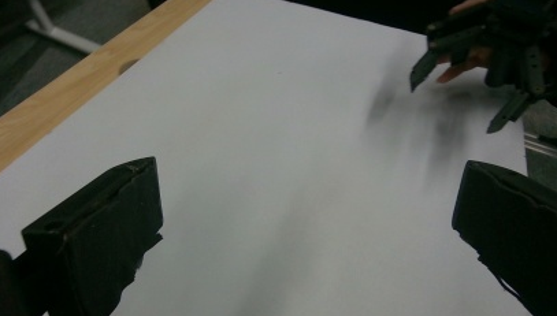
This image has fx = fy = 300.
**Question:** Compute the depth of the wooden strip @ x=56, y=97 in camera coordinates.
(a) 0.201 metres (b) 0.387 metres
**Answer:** (b) 0.387 metres

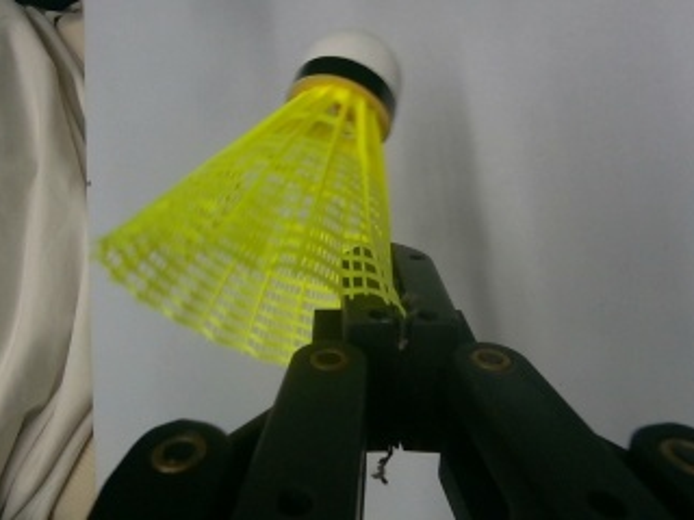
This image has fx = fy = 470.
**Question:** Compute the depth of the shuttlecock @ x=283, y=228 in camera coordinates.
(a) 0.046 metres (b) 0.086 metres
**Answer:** (b) 0.086 metres

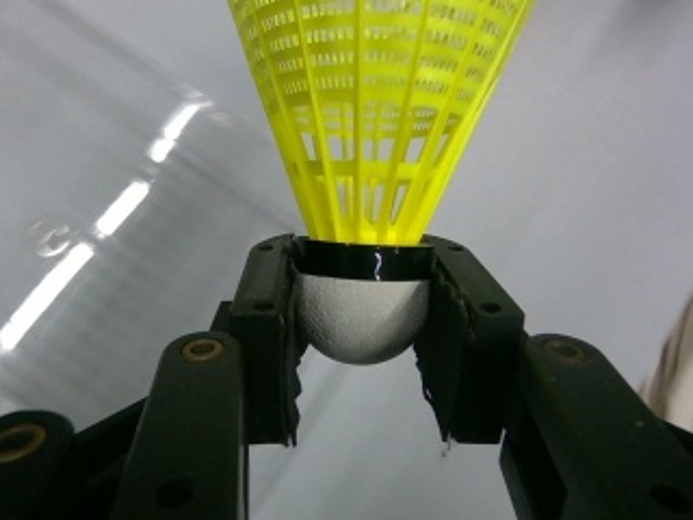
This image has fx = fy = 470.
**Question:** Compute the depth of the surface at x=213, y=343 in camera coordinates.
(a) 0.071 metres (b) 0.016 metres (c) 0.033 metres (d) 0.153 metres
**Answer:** (a) 0.071 metres

